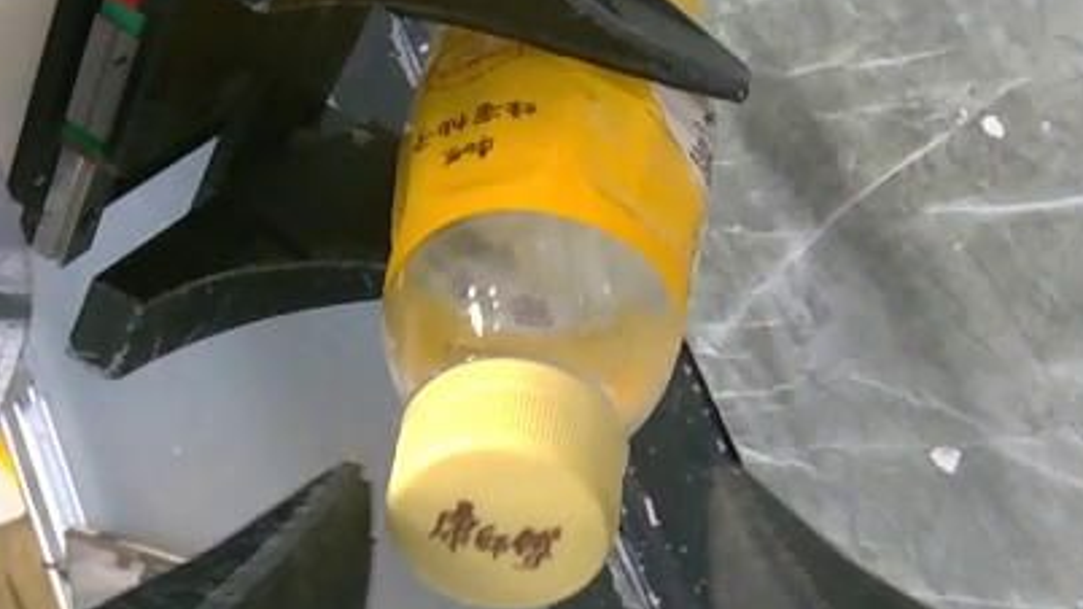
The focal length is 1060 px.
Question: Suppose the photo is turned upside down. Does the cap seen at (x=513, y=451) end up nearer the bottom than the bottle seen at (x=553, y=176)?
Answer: No

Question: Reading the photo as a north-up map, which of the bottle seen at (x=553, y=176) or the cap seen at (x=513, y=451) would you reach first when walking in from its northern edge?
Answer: The bottle

